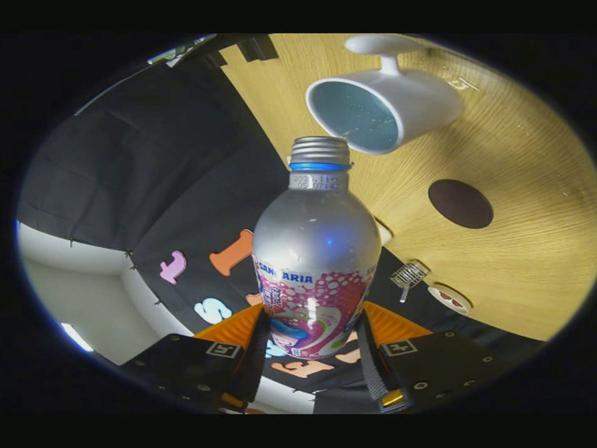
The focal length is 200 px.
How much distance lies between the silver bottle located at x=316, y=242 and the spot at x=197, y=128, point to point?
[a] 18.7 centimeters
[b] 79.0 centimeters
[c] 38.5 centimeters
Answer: [b]
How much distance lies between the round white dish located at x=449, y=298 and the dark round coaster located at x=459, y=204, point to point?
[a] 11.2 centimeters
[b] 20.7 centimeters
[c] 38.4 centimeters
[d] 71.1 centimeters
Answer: [c]
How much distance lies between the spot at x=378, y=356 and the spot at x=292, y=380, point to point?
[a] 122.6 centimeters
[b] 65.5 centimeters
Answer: [a]
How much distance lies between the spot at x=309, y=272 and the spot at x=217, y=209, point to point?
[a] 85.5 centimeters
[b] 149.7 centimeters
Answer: [a]
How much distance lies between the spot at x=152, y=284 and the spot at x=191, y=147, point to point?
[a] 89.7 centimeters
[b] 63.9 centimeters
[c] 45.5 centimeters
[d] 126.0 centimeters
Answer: [a]
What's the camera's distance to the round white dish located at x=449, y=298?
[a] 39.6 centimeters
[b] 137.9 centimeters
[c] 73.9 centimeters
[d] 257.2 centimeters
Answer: [a]
